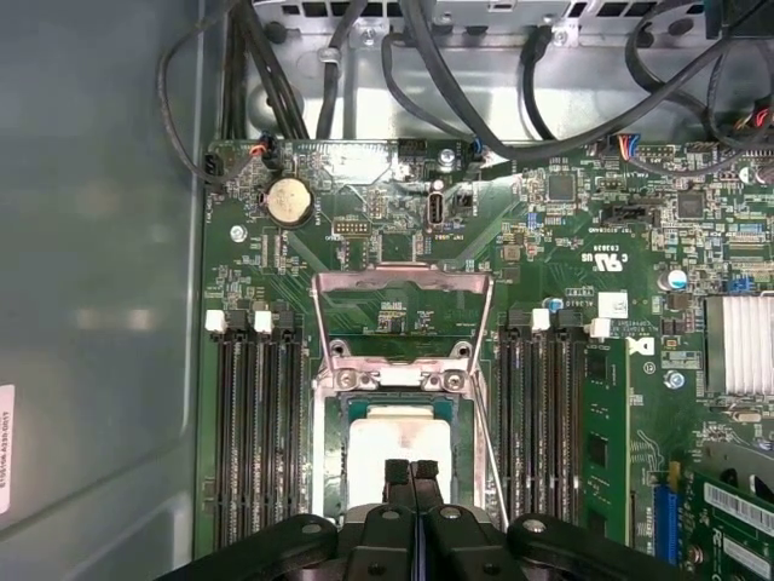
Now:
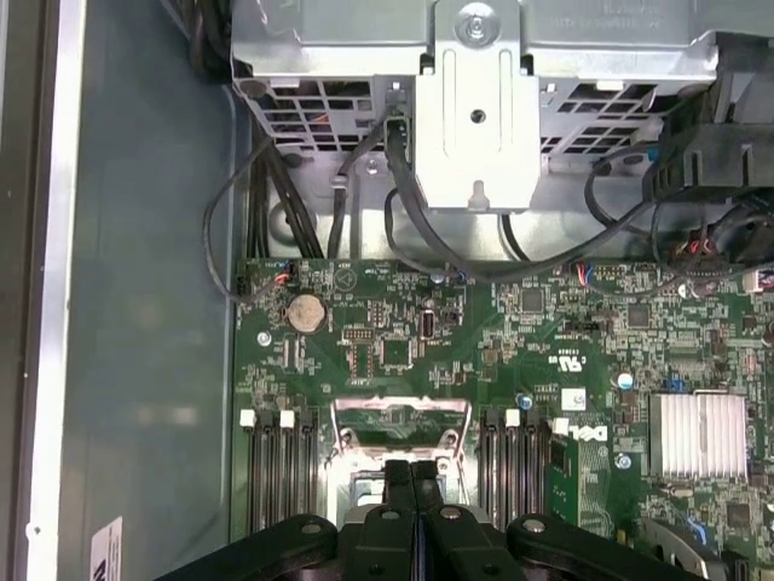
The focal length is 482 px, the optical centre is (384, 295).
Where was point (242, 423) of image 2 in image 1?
[208, 327]
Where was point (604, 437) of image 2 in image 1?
[650, 351]
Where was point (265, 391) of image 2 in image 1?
[239, 296]
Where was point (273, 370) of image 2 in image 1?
[250, 272]
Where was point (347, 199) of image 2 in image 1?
[340, 78]
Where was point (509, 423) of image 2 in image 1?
[537, 326]
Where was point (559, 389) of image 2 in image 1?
[595, 292]
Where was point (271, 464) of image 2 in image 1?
[245, 379]
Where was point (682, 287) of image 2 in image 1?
[744, 171]
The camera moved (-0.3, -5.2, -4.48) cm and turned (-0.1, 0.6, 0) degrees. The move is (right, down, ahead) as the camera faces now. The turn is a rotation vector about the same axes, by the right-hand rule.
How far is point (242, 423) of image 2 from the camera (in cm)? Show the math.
In image 1: (208, 327)
Lens distortion: small
Corrected for the turn = (208, 327) rotated by (0.1, -0.6, 0) degrees = (202, 326)
Disparity in y = 326 - 423 = -97 px
Pixels from centre = 326 - 295 = 31 px
Depth = (focal length · move down - pixels from centre · move ahead) / disparity = (482 · (-5.2) - 31 · (-4.48)) / (-97) = (-2506.4 - (-138.88)) / (-97) = -2367.52 / (-97) = 24.4 cm
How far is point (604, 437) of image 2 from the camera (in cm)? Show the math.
In image 1: (650, 351)
Lens distortion: small
Corrected for the turn = (650, 351) rotated by (0.1, -0.6, 0) degrees = (643, 350)
Disparity in y = 350 - 437 = -87 px
Pixels from centre = 350 - 295 = 55 px
Depth = (focal length · move down - pixels from centre · move ahead) / disparity = (482 · (-5.2) - 55 · (-4.48)) / (-87) = (-2506.4 - (-246.4)) / (-87) = -2260 / (-87) = 26.0 cm
